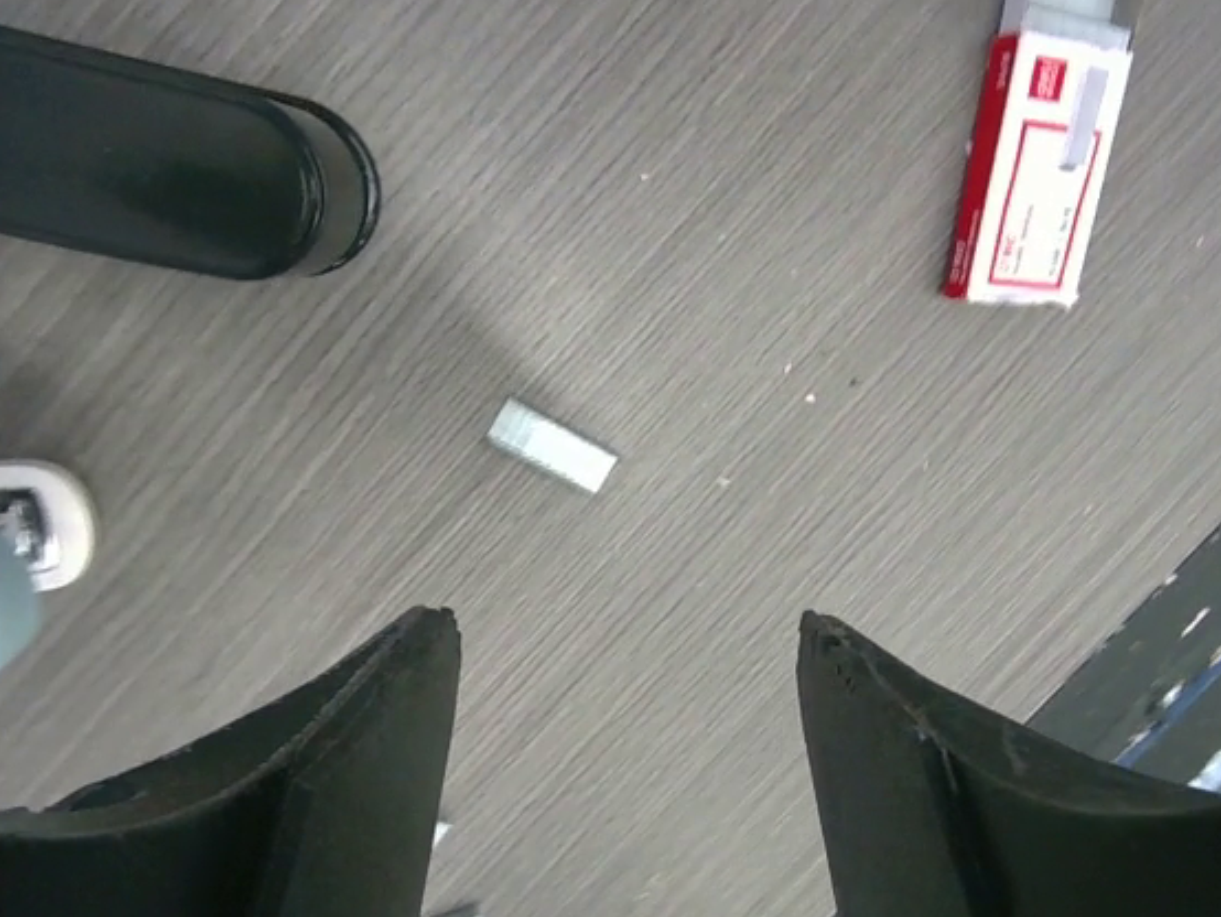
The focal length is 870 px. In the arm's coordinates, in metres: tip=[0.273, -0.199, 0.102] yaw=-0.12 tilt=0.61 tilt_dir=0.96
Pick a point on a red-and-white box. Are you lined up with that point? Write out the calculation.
Red-and-white box: at (1061, 58)
Where the gripper would land if lowered vertically: (520, 478)
Error right in the image ≈ 0.144 m
Error up in the image ≈ 0.106 m
Image right, in the arm's axes = (cos(yaw), sin(yaw)) = (cos(-0.12), sin(-0.12)) = (0.993, -0.120)
Image up, in the arm's axes = (-sin(yaw), cos(yaw)) = (0.120, 0.993)
Move = error right · image right + error up · image up = 0.144 · (0.993, -0.120) + 0.106 · (0.120, 0.993) = (0.156, 0.088) m
New position = tip + move = (0.273, -0.199) + (0.156, 0.088) = (0.429, -0.111) m
Distance to move = √(0.156² + 0.088²) = 0.179 m
Lined up (within 0.02 m)? 0.179 ≥ 0.02, so no
